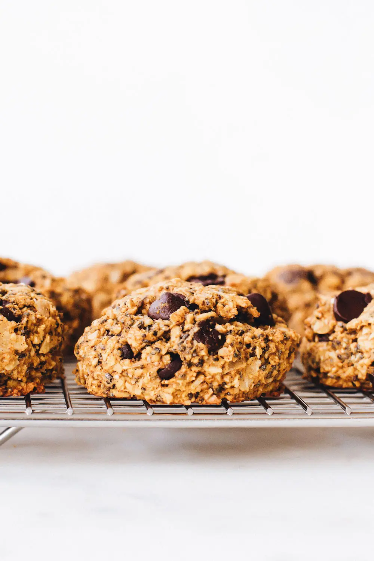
Input: how long is the chocolate chip at (166, 305)
Output: 12 mm
Input: how long is the cookie at (186, 345)
A: 161 mm B: 66 mm C: 103 mm
Output: B
Input: What's the range from the camera to the chocolate chip at (166, 305)?
A: 130 mm B: 541 mm C: 265 mm
Output: C
